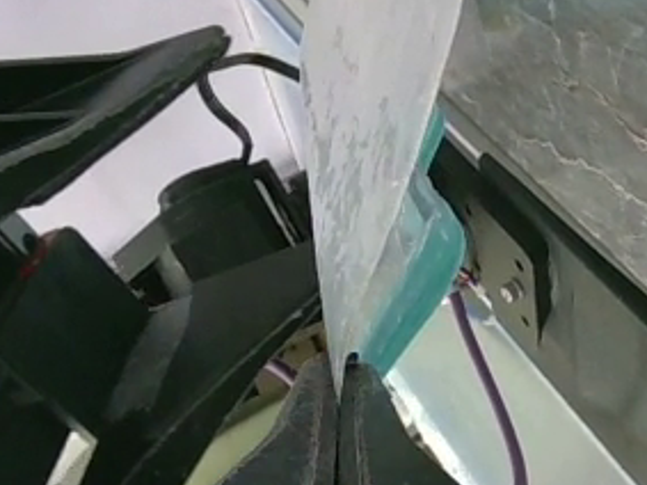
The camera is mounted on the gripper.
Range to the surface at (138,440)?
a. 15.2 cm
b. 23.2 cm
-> b.
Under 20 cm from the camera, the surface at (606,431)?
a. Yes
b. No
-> b.
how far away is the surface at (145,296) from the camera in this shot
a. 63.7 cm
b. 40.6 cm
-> b.
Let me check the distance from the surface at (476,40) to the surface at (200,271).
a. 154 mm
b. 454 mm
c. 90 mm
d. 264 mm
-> a.
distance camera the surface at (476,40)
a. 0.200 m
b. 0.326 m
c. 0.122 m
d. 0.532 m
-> b.
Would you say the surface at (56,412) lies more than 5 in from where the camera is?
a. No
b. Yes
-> b.
